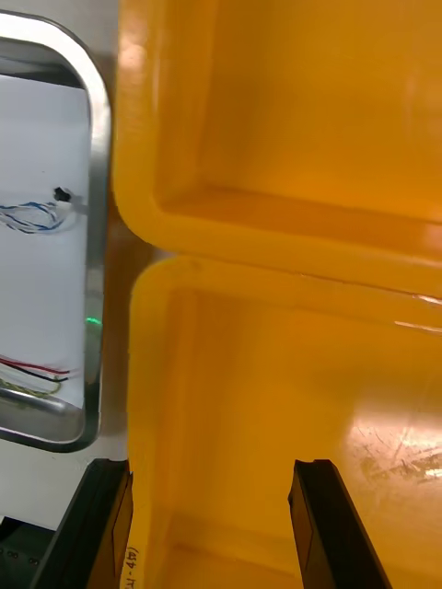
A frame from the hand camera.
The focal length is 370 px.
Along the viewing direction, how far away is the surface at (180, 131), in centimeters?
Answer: 16.1 centimeters
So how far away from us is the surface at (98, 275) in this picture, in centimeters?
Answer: 19.7 centimeters
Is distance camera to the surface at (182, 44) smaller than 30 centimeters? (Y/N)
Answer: Y
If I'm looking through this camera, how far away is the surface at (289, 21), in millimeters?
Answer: 166 millimeters
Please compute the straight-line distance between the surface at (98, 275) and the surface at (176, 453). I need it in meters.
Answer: 0.155 meters
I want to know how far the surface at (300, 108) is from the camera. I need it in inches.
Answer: 7.0 inches
